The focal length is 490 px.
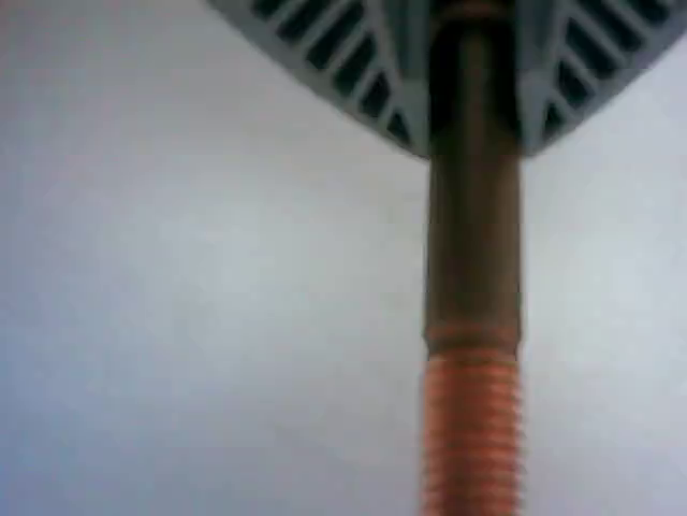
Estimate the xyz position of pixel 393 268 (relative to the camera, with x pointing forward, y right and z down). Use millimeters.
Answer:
(172, 22, 6)

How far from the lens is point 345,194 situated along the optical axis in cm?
16.6

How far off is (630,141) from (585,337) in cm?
6.3

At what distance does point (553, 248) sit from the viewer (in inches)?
5.83

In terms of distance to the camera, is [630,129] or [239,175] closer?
[630,129]

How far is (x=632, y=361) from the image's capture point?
154 millimetres

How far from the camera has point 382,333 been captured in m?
0.185

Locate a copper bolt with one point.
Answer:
(471,302)

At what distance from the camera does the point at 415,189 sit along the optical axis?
0.156 m

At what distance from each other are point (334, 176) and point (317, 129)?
0.017 m

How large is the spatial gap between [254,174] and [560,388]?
13.0 centimetres

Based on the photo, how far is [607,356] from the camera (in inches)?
6.16

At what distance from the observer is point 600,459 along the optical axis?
17.4 cm

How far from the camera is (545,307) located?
15.7cm

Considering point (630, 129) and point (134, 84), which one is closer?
point (630, 129)

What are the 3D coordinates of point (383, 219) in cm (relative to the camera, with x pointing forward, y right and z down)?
(16.5, 1.8, -1.1)
